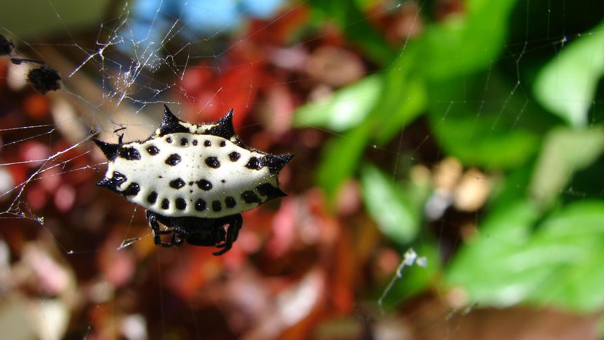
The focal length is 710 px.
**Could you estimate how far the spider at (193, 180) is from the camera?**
About 3.9 centimetres

